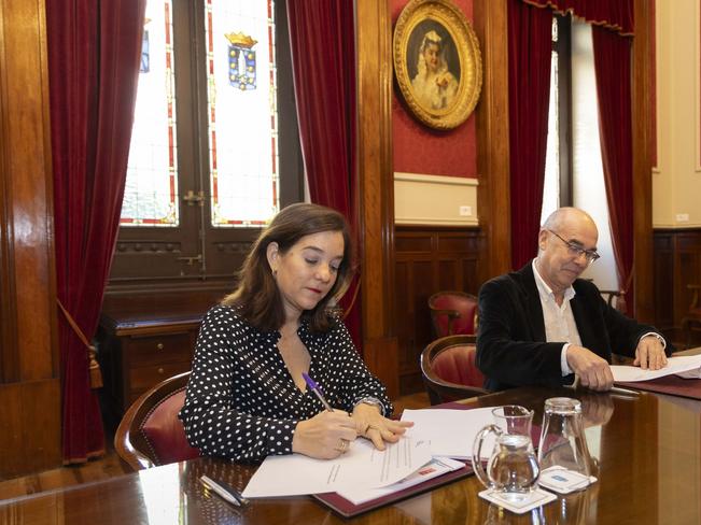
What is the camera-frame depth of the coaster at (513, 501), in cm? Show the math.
Edges: (479, 497), (557, 496)
Physical size across the line of sight ~ 12.2 cm
Size in the image = sqrt((557 - 479)**2 + (497 - 496)**2) = 78 px
Focal length ~ 610 px
Depth = focal length * physical size / size in the image = 610 * 12.2 / 78 = 95.4 cm
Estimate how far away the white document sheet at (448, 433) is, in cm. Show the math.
Edges: (401, 419), (493, 417)
Physical size across the line of sight ~ 20.6 cm
Size in the image = sqrt((493 - 401)**2 + (419 - 417)**2) = 92 px
Depth = focal length * physical size / size in the image = 610 * 20.6 / 92 = 136.6 cm
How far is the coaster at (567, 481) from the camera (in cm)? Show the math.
Edges: (539, 472), (587, 487)
Physical size across the line of sight ~ 8.4 cm
Size in the image = sqrt((587 - 539)**2 + (487 - 472)**2) = 50 px
Depth = focal length * physical size / size in the image = 610 * 8.4 / 50 = 102.5 cm
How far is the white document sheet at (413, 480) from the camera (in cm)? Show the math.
Edges: (346, 499), (457, 460)
Physical size across the line of sight ~ 20.1 cm
Size in the image = sqrt((457 - 346)**2 + (499 - 460)**2) = 118 px
Depth = focal length * physical size / size in the image = 610 * 20.1 / 118 = 103.9 cm
